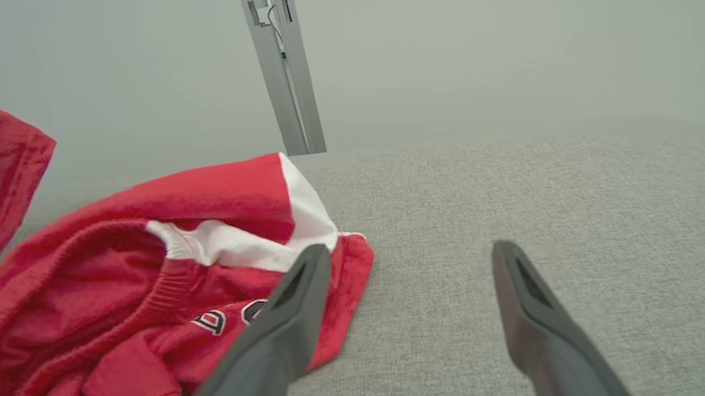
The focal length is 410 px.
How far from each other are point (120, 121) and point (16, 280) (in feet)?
2.139

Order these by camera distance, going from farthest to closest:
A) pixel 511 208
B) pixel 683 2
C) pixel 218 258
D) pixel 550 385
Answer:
1. pixel 683 2
2. pixel 511 208
3. pixel 218 258
4. pixel 550 385

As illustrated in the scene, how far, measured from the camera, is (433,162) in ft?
1.272

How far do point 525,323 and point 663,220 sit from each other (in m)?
0.255

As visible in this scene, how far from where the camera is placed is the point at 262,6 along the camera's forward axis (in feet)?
2.178

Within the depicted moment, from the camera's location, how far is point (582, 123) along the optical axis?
0.428 m

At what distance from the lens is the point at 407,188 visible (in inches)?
13.58

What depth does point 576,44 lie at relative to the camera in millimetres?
646

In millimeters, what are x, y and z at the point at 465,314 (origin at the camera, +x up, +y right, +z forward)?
(-64, 63, 216)

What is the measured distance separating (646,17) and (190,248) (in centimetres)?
75.4

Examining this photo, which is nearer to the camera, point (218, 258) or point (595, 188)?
point (218, 258)

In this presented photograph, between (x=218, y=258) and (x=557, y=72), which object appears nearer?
(x=218, y=258)

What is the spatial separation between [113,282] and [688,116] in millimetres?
893

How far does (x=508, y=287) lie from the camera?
3.43 inches

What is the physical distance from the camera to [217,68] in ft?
2.349

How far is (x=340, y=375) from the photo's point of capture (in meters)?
0.199

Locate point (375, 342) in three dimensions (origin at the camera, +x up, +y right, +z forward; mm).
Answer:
(-77, 13, 211)

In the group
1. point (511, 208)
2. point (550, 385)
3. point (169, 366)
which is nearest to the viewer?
point (550, 385)

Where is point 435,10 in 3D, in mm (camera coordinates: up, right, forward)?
(295, 132, 642)

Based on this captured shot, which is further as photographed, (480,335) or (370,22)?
(370,22)

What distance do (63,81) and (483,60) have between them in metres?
0.716

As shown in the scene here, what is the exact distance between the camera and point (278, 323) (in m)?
0.080

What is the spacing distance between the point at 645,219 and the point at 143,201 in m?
0.318
